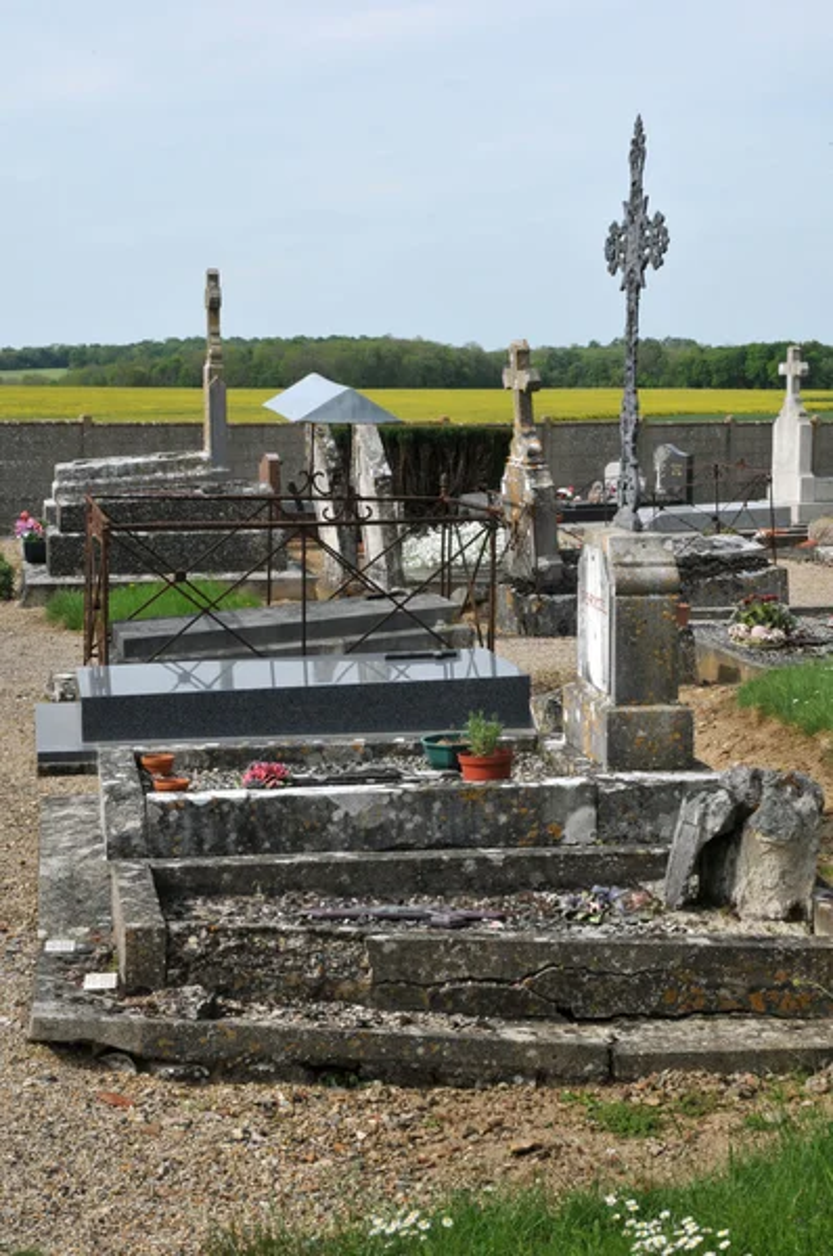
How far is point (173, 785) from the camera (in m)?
8.742
